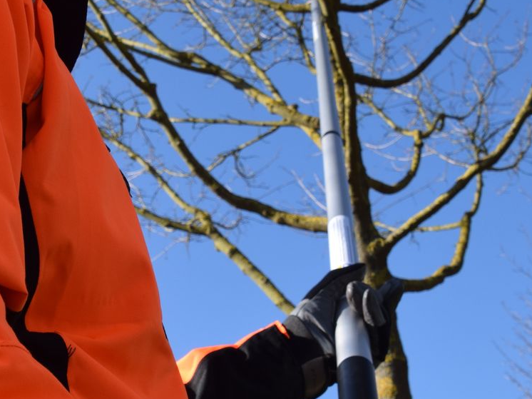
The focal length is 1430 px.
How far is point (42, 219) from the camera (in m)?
1.112
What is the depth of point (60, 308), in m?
1.109
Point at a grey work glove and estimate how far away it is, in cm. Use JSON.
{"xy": [326, 315], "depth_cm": 195.4}
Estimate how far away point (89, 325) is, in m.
1.124
